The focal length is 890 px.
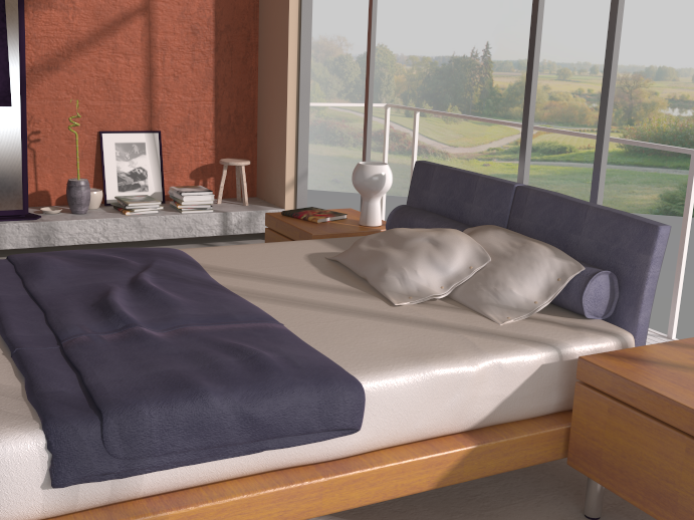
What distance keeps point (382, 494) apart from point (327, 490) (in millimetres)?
192

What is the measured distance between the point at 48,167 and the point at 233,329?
164 inches

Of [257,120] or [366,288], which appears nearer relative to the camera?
[366,288]

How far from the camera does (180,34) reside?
6.83 meters

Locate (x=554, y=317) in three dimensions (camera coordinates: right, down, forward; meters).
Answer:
(0.77, 0.21, 3.28)

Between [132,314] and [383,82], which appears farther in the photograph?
[383,82]

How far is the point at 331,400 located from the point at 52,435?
0.76 meters

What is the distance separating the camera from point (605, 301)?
10.8 ft

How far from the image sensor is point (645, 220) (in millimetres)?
3282

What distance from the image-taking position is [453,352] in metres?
2.87

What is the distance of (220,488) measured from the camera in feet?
8.14

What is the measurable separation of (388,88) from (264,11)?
1670cm

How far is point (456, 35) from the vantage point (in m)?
22.7

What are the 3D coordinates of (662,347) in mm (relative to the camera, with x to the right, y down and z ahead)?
(1078, 301, 3012)

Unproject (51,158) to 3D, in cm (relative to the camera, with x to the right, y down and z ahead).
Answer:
(-216, -74, 660)

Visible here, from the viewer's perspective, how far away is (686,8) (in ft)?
70.5

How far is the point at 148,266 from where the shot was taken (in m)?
3.68

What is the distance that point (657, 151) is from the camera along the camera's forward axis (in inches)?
880

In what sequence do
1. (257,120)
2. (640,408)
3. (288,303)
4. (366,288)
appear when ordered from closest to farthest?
(640,408)
(288,303)
(366,288)
(257,120)

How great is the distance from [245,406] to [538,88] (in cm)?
2138

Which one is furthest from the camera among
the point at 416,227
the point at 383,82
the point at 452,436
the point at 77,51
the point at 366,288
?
the point at 383,82

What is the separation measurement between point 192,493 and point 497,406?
40.8 inches

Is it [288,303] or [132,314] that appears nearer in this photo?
[132,314]
